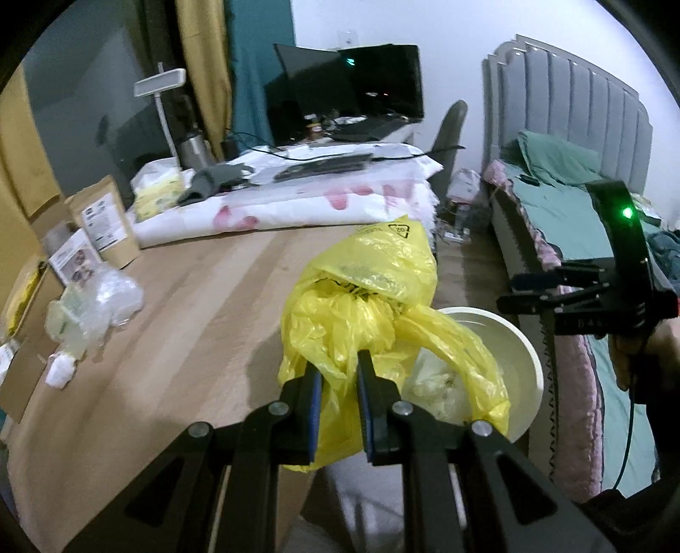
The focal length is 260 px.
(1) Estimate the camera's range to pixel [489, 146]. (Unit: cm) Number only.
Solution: 128.0
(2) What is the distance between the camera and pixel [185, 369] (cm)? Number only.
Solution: 20.7
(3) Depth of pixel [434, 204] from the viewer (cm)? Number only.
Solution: 44.6
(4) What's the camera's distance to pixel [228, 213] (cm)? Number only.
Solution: 35.8
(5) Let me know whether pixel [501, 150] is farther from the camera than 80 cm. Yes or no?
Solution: Yes
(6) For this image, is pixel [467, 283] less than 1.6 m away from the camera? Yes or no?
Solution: Yes
